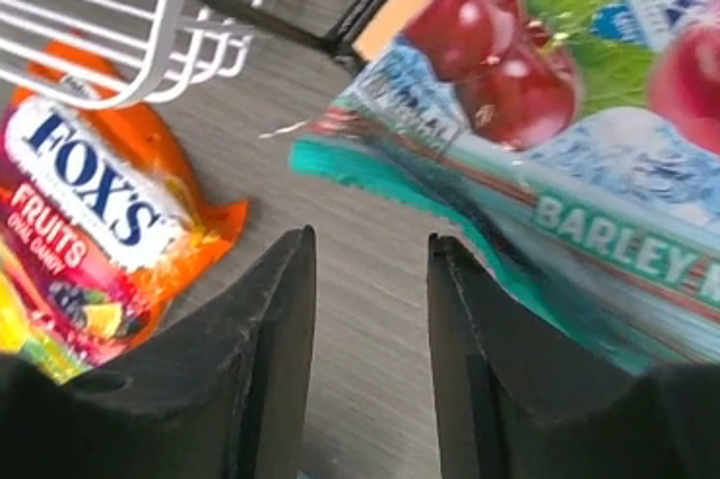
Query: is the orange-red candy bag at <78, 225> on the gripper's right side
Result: no
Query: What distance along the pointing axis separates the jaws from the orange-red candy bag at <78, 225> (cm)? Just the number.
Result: 10.0
